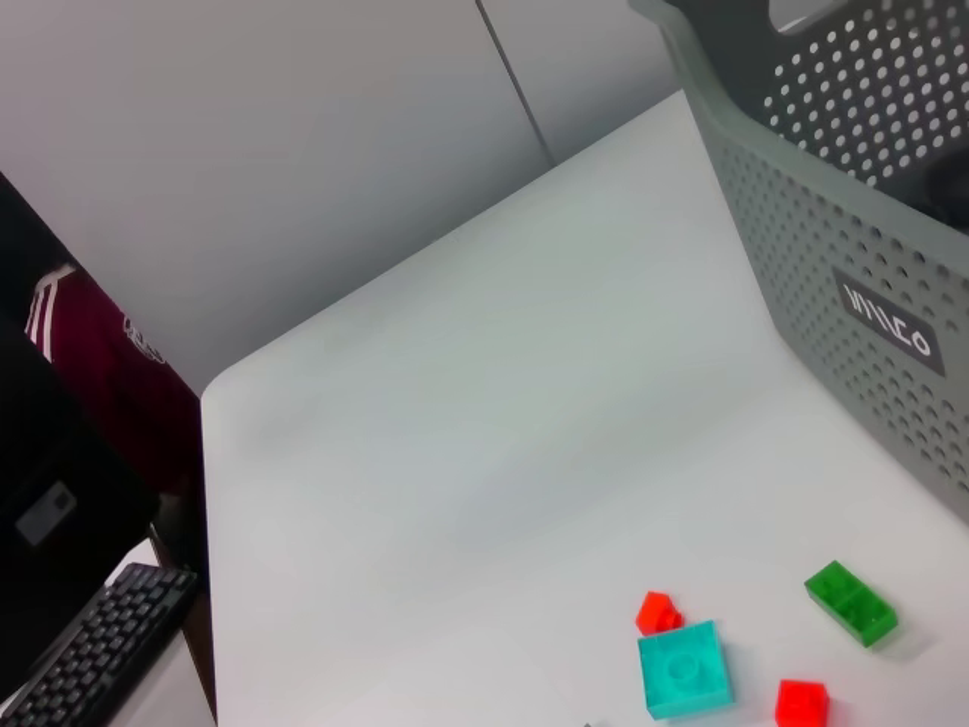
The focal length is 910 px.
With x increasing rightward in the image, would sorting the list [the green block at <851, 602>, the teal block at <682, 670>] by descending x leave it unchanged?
yes
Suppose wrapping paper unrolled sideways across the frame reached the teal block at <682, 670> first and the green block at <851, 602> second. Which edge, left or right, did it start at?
left
